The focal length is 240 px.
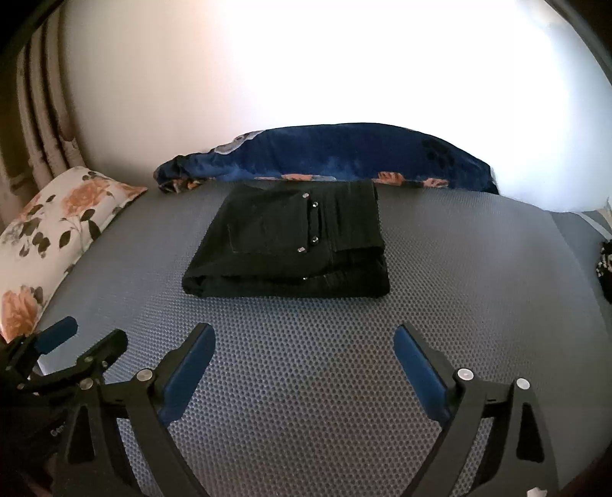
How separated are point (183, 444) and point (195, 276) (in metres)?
0.198

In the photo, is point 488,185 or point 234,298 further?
point 488,185

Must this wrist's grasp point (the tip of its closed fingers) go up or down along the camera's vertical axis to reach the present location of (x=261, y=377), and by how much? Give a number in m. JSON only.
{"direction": "down", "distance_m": 0.081}

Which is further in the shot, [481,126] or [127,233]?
[127,233]

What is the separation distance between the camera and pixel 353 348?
0.733 feet

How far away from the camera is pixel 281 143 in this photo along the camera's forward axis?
42.6cm

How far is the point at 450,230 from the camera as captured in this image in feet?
1.098

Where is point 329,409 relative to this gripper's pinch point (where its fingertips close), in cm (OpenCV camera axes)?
(2.1, 9.9, 5.2)

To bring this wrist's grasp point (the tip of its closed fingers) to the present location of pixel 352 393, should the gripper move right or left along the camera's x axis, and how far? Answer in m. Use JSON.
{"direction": "right", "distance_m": 0.043}

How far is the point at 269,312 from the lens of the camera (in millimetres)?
265

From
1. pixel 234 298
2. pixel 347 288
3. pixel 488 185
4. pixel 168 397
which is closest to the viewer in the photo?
pixel 168 397

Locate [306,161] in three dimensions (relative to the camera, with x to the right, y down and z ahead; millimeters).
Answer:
(4, -190, 432)

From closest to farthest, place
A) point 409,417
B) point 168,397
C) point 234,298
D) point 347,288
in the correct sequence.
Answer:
point 168,397 < point 409,417 < point 347,288 < point 234,298

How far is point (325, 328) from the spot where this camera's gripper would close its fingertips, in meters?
0.122

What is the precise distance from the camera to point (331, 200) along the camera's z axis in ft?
1.093

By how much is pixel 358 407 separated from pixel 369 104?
512 mm

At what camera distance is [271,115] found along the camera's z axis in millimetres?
463

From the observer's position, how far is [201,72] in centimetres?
40.3

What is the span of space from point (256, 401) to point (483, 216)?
47.5 cm

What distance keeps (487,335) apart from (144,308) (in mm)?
454

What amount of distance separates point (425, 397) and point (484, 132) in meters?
0.557

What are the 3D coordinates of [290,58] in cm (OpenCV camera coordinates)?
(-2.9, -42.0, 35.8)

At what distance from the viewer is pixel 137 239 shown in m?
0.407

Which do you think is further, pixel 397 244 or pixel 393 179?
pixel 393 179

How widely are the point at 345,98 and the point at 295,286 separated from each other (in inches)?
15.84

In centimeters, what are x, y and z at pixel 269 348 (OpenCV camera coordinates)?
(-3.7, 9.3, 23.2)

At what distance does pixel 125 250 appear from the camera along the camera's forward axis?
0.388m
